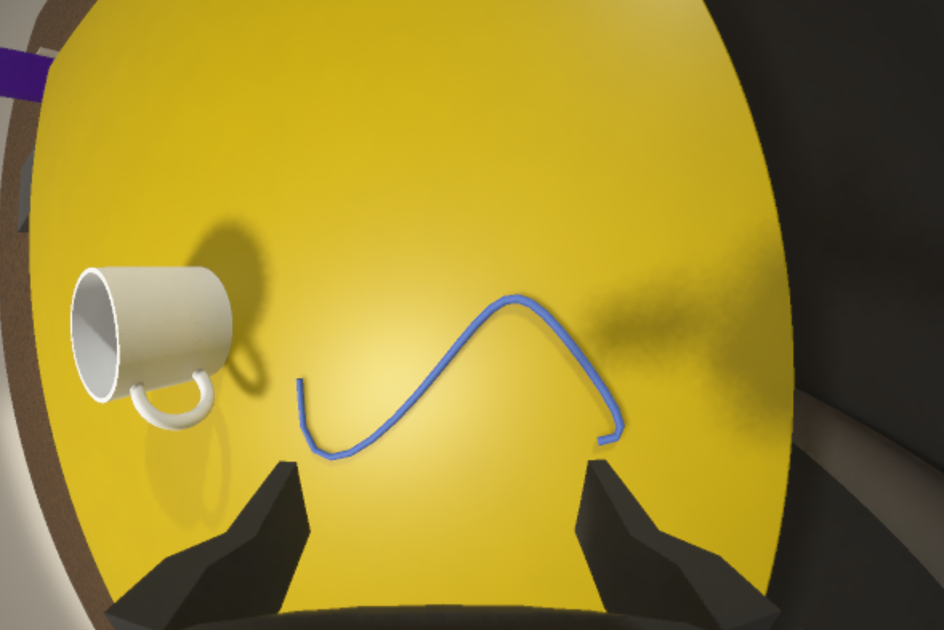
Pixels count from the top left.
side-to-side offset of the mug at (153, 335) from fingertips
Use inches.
I'd say 6.8in left.
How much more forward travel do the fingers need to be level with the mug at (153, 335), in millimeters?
117mm more.
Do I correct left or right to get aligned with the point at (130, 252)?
I'd say left.
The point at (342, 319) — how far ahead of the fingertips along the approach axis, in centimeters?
Approx. 14.8cm.
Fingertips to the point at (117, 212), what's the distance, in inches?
17.0in in a straight line.
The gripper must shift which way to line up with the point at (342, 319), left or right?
Going by the photo, left.
